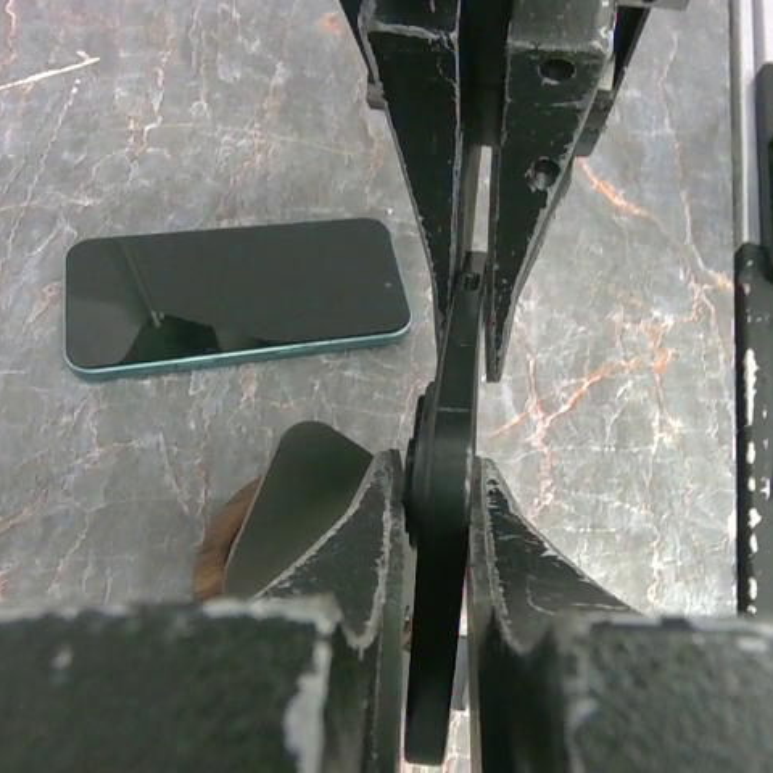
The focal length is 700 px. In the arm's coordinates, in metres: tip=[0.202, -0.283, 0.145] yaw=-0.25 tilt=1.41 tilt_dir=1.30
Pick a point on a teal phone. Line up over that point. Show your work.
Teal phone: pixel (232, 293)
Spot straight below the gripper: (449, 475)
Offset right in the image ~ -0.079 m
Offset up in the image ~ 0.135 m
Image right, in the arm's axes = (cos(yaw), sin(yaw)) = (cos(-0.25), sin(-0.25)) = (0.969, -0.247)
Image up, in the arm's axes = (-sin(yaw), cos(yaw)) = (0.247, 0.969)
Move = offset right * image right + offset up * image up = -0.079 * (0.969, -0.247) + 0.135 * (0.247, 0.969) = (-0.043, 0.150) m
New position = tip + move = (0.202, -0.283) + (-0.043, 0.150) = (0.159, -0.133) m
Length of the move = sqrt((-0.043)**2 + 0.150**2) = 0.156 m
Lined up before the move (within 0.02 m)? 0.156 >= 0.02, so no
